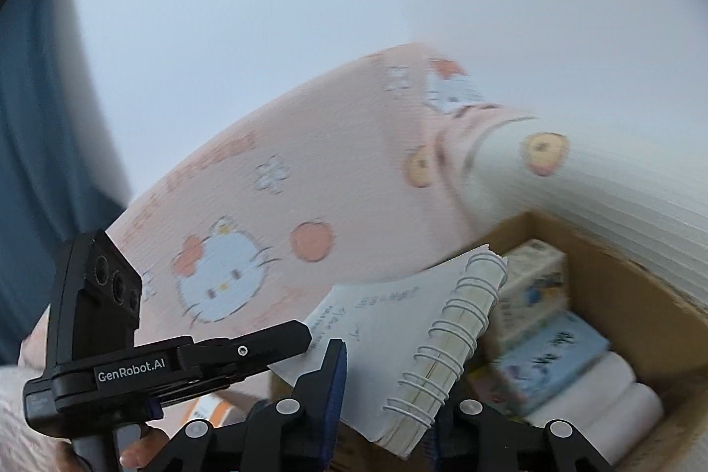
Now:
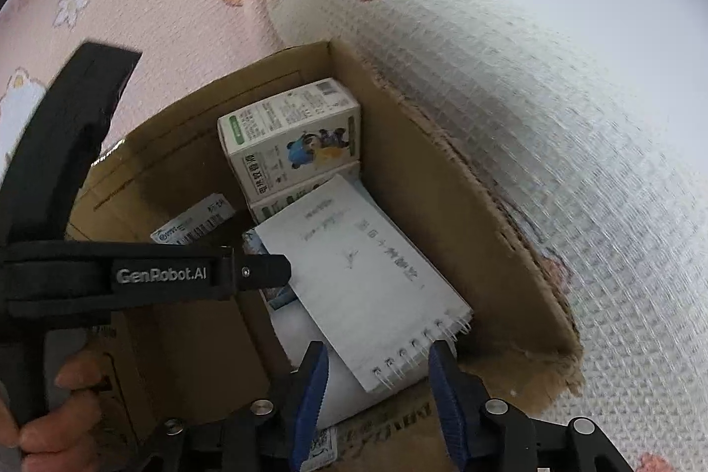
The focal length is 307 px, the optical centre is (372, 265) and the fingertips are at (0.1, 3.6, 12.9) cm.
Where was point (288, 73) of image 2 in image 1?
[508, 239]
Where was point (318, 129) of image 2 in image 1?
[542, 274]
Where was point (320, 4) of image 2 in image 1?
[508, 182]
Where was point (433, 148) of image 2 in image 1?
[625, 267]
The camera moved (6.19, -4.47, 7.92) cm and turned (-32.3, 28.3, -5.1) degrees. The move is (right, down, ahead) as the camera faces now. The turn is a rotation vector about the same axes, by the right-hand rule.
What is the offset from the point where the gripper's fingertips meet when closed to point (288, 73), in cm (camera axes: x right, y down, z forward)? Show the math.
Same point in image 1: (508, 239)
Lens distortion: too large to triangulate
Depth ≈ 17.2 cm
Right of the camera ≈ -5.7 cm
Down from the camera ≈ -13.0 cm
From the fingertips = (right, down, depth) − fingertips = (-5.7, -13.0, 17.2) − (0.1, 3.6, 12.9) = (-5.8, -16.6, 4.3) cm
Between the fingers? no
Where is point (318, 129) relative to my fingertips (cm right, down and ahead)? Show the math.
Same point in image 1: (542, 274)
Lens distortion: too large to triangulate
Depth ≈ 17.0 cm
Right of the camera ≈ -3.3 cm
Down from the camera ≈ -8.3 cm
From the fingertips = (right, down, depth) − fingertips = (-3.3, -8.3, 17.0) − (0.1, 3.6, 12.9) = (-3.4, -11.9, 4.1) cm
Between the fingers? no
